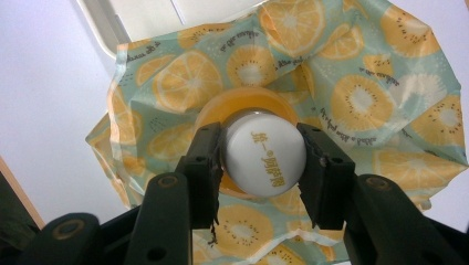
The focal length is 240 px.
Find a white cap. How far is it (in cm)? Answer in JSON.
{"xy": [264, 151], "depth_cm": 9.1}
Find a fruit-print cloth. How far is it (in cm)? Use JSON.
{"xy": [347, 56], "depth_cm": 20.2}
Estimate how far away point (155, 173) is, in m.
0.21
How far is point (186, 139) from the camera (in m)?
0.24
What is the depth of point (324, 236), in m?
0.18
